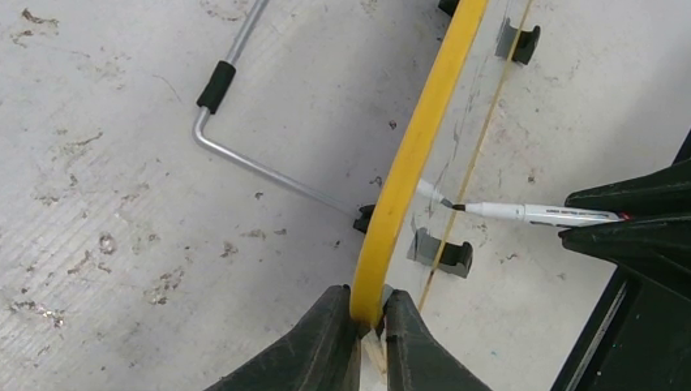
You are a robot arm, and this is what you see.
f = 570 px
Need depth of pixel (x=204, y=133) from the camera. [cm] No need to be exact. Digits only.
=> 29
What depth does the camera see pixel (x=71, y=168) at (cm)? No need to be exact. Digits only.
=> 27
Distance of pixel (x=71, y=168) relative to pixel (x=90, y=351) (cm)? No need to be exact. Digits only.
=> 8
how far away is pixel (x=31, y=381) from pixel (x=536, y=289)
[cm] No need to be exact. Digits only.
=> 29
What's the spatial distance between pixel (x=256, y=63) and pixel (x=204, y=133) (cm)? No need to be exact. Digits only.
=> 5
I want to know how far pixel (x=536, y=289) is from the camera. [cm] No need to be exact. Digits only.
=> 36
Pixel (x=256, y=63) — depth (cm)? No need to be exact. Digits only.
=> 31
